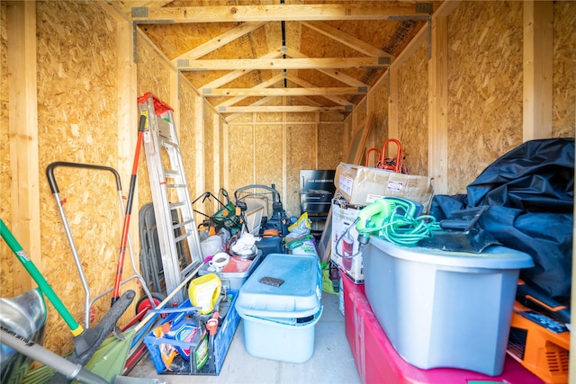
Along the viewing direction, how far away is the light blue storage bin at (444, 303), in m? 0.755 metres.
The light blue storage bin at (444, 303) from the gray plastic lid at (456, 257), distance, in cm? Close to 15.4 centimetres.
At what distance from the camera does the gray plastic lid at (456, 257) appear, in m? I'd estimate 0.731 metres.
